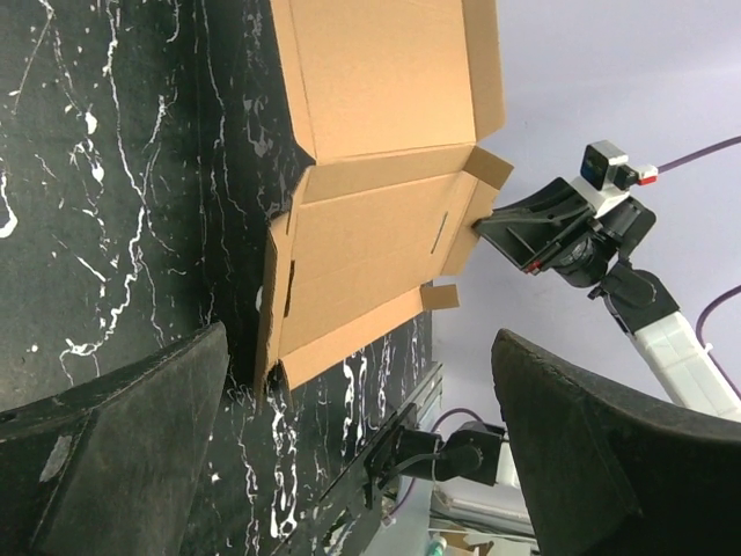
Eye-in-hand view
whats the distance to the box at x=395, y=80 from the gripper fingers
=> Approx. 225 millimetres.
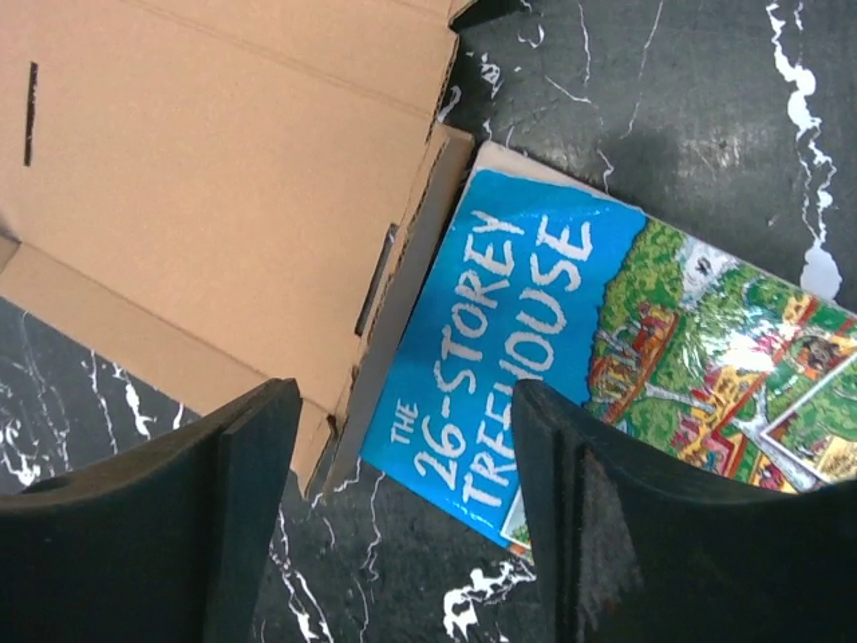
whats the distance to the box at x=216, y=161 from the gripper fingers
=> Approx. 141 millimetres.
